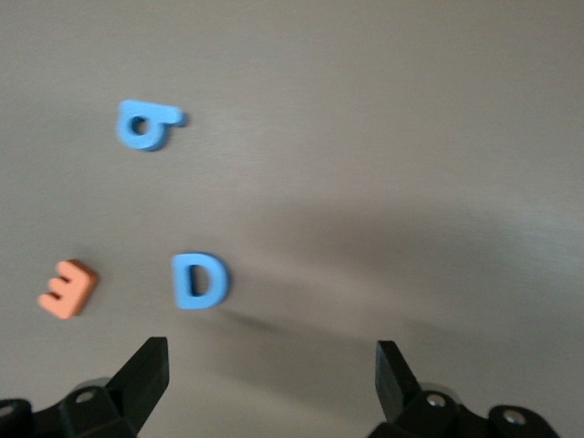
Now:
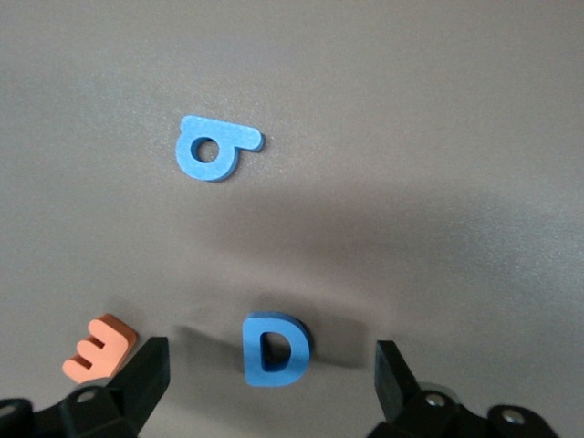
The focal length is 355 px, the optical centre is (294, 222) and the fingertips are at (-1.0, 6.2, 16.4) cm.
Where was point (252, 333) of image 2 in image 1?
[180, 265]
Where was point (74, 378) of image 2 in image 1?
[49, 308]
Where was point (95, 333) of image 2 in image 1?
[63, 273]
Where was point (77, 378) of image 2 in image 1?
[51, 308]
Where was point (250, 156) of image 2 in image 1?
[176, 130]
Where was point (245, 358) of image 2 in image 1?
[174, 284]
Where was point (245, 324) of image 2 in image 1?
[173, 258]
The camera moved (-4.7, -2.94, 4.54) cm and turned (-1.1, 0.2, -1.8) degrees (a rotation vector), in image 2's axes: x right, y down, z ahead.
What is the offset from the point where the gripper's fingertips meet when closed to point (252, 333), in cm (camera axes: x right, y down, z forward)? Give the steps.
In image 1: (180, 265)
Lens distortion: small
Corrected for the turn = (180, 265) rotated by (1.1, -0.2, 1.8) degrees = (178, 255)
Shift in y = 255 - 333 = -78 px
Pixels from centre = 255 - 222 = 33 px
Depth = (focal length · move down - pixels from centre · move ahead) / shift = (355 · (-2.94) - 33 · 4.54) / (-78) = (-1043.7 - 149.82) / (-78) = -1193.52 / (-78) = 15.3 cm
Right of the camera = (x - centre x) · depth / focal length = (252 - 294) · 15.3 / 355 = -1.8 cm
Down from the camera = (y - centre y) · depth / focal length = (333 - 222) · 15.3 / 355 = 4.8 cm
From the fingertips = (right, down, depth) - fingertips = (-1.8, 4.8, 15.3) - (-1.0, 6.2, 16.4) = (-0.8, -1.4, -1.1) cm
Between the fingers? maybe
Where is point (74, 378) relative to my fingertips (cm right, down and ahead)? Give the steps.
In image 1: (49, 308)
Lens distortion: small
Corrected for the turn = (49, 308) rotated by (1.1, -0.2, 1.8) degrees = (46, 293)
Shift in y = 293 - 378 = -85 px
Pixels from centre = 293 - 222 = 71 px
Depth = (focal length · move down - pixels from centre · move ahead) / shift = (355 · (-2.94) - 71 · 4.54) / (-85) = (-1043.7 - 322.34) / (-85) = -1366.04 / (-85) = 16.1 cm
Right of the camera ≈ -10.2 cm
Down from the camera ≈ 7.1 cm
From the fingertips = (right, down, depth) - fingertips = (-10.2, 7.1, 16.1) - (-1.0, 6.2, 16.4) = (-9.2, 0.9, -0.3) cm
Between the fingers? no
